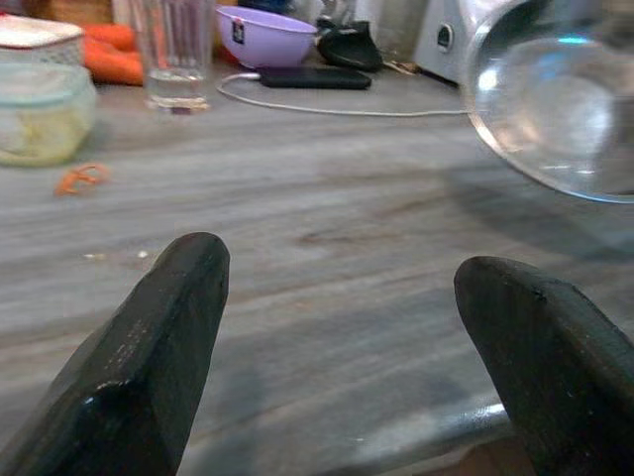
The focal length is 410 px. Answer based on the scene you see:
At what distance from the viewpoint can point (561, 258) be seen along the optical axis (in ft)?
0.74

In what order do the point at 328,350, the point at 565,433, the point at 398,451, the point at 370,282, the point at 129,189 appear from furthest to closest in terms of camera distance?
1. the point at 129,189
2. the point at 370,282
3. the point at 328,350
4. the point at 398,451
5. the point at 565,433

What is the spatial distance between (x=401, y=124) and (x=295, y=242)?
0.25 metres

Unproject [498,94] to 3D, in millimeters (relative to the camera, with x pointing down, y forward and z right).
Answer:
(-93, 259, 116)

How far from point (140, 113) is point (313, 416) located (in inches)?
12.38

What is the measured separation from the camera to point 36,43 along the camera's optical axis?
296 millimetres

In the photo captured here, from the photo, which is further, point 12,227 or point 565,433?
point 12,227

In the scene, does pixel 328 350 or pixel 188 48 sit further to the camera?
pixel 188 48

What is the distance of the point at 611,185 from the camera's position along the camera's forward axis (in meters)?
0.23

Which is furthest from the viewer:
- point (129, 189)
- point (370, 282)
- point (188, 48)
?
point (188, 48)

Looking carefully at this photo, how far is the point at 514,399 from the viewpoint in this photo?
0.08 meters

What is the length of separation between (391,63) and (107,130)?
50.9 cm

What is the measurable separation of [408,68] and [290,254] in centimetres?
58.2

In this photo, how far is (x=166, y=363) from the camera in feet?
0.21

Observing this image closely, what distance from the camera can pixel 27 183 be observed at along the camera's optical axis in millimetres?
228

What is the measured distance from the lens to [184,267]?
0.08 m

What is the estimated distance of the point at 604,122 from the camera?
244 mm

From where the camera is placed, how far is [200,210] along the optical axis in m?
0.23

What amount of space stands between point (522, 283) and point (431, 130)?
35.5 centimetres

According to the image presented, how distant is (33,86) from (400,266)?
24.2 cm

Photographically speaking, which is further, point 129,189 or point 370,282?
point 129,189

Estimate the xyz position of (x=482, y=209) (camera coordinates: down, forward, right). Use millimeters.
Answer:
(-19, 265, 108)

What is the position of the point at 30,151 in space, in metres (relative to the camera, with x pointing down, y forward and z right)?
(-0.052, 0.238, -0.172)
